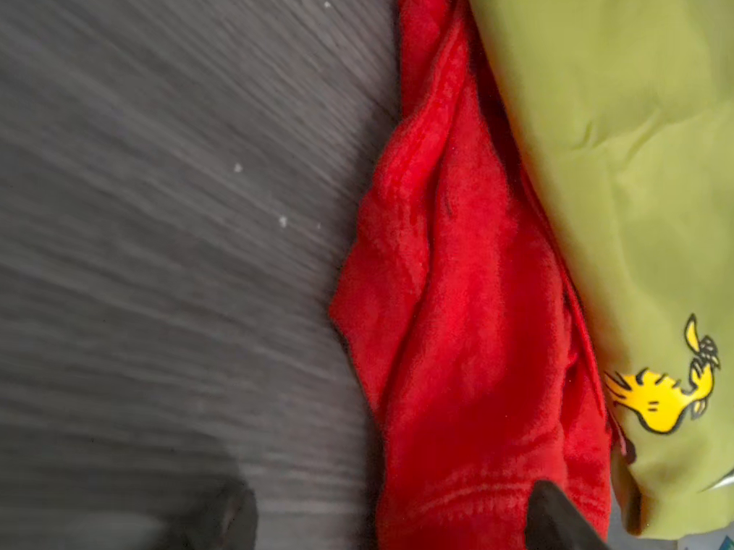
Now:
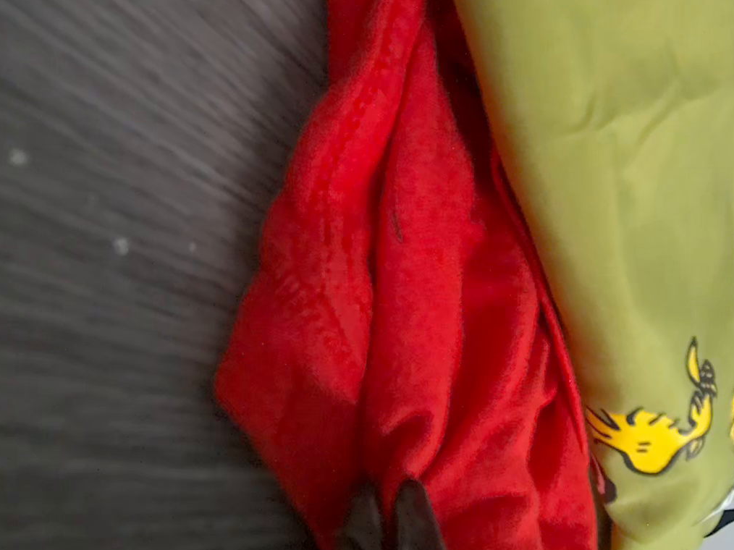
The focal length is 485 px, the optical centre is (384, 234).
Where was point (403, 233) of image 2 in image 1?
[454, 220]
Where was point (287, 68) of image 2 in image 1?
[374, 111]
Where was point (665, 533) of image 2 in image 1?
[682, 491]
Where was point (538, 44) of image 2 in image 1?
[547, 89]
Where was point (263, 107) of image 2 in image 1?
[359, 136]
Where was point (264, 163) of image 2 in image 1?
[360, 174]
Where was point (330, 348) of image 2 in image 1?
[405, 293]
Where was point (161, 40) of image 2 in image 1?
[304, 98]
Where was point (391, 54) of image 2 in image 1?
[445, 99]
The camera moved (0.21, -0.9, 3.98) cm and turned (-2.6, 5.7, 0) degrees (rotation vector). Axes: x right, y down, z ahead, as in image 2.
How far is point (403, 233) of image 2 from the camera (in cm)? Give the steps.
Match in image 1: (454, 220)
Lens distortion: small
With the camera's turn undone = (454, 220) rotated by (2.6, -5.7, 0) degrees = (405, 198)
Parallax in y = 198 - 233 = -35 px
Pixels from centre = 198 - 234 = -36 px
Depth = (focal length * move down - pixels from centre * move ahead) / parallax = (485 * (-0.9) - (-36) * 3.98) / (-35) = (-436.5 - (-143.28)) / (-35) = -293.22 / (-35) = 8.4 cm
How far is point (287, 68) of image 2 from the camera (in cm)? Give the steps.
Match in image 1: (374, 111)
Lens distortion: small, but non-square pixels can throw off triangulation
Depth by eye ≈ 8.9 cm
